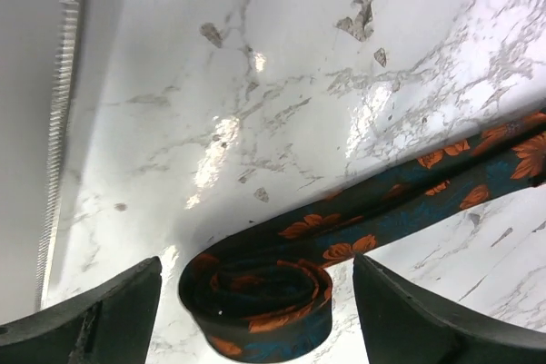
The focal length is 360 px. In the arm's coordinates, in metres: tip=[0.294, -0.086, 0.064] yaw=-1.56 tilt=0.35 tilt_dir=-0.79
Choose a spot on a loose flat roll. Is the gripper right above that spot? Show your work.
Loose flat roll: at (260, 304)
Where the gripper would land: (231, 194)
Gap right in the picture ≈ 0.005 m
Gap up in the picture ≈ -0.042 m
Picture right, in the arm's axes = (cos(yaw), sin(yaw)) = (cos(-1.56), sin(-1.56)) = (0.011, -1.000)
Picture up, in the arm's axes = (-sin(yaw), cos(yaw)) = (1.000, 0.011)
Move = gap right × picture right + gap up × picture up = 0.005 × (0.011, -1.000) + (-0.042) × (1.000, 0.011) = (-0.042, -0.005) m
New position = tip + move = (0.294, -0.086) + (-0.042, -0.005) = (0.252, -0.091) m
Length of the move = √((-0.042)² + (-0.005)²) = 0.042 m
Lined up (within 0.02 m)? 0.042 ≥ 0.02, so no
